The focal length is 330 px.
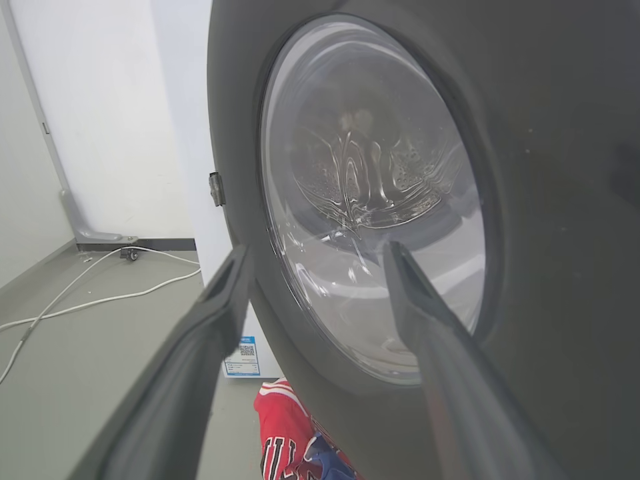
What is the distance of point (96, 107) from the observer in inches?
38.99

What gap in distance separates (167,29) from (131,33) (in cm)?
67.1

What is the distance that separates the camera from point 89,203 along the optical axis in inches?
45.50

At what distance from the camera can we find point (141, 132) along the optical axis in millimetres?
1024

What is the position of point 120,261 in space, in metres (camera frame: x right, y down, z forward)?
(-0.718, 0.077, 1.193)

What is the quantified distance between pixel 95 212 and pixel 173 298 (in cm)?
48.6

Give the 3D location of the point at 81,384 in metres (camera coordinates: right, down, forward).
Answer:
(-0.527, 0.320, 0.732)

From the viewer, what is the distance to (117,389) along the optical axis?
0.716 metres

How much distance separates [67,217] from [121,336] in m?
0.568

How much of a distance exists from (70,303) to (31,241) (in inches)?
9.41

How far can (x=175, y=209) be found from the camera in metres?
1.157

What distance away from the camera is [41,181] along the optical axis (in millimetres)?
1034

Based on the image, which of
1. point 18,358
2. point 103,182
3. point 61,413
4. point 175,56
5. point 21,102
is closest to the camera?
point 175,56

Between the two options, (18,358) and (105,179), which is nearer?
(18,358)

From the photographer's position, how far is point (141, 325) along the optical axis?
2.938 ft

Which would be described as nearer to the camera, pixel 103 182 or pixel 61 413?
pixel 61 413

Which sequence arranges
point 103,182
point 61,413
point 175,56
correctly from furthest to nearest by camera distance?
point 103,182 > point 61,413 > point 175,56

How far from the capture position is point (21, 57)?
0.915 meters

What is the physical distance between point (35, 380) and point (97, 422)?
0.246 metres

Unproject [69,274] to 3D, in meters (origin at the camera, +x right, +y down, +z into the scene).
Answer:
(-0.852, 0.116, 1.122)

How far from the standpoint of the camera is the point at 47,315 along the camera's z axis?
939 mm

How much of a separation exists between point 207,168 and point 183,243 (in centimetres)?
83.1
